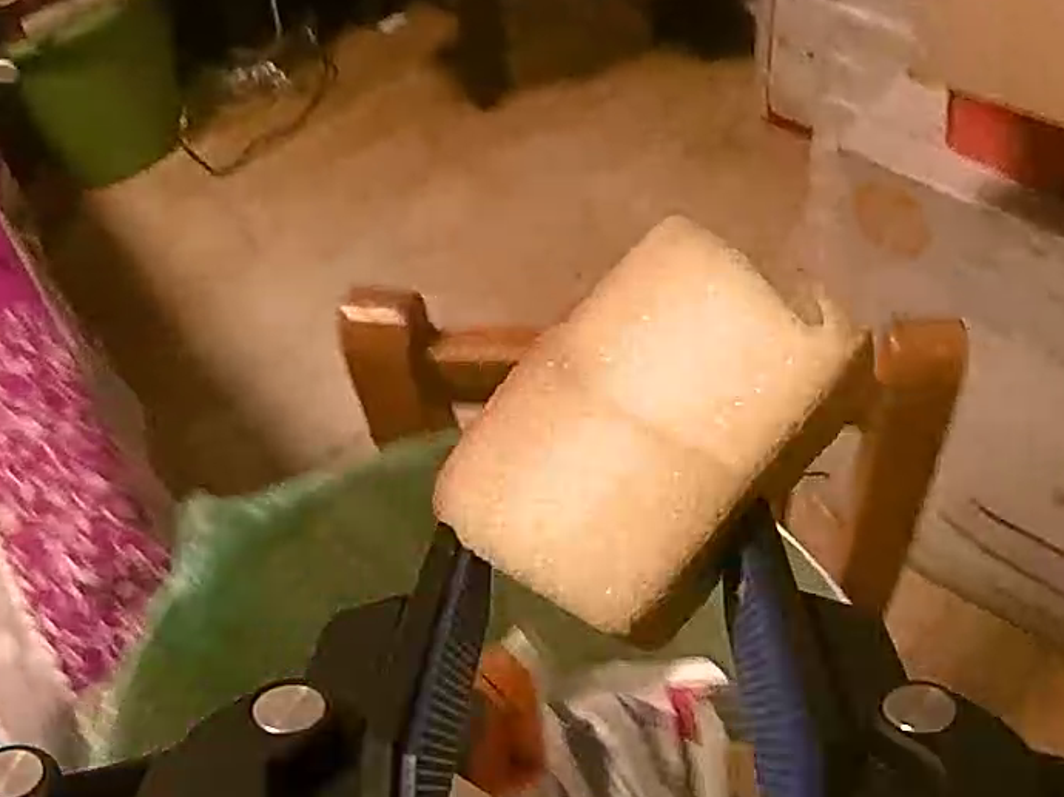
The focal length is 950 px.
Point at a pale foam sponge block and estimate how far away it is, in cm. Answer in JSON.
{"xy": [653, 409], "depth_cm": 10.7}
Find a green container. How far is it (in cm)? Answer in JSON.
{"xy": [96, 82], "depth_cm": 127.7}
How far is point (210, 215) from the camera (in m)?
1.33
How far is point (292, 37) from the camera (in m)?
1.54
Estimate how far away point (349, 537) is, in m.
0.33
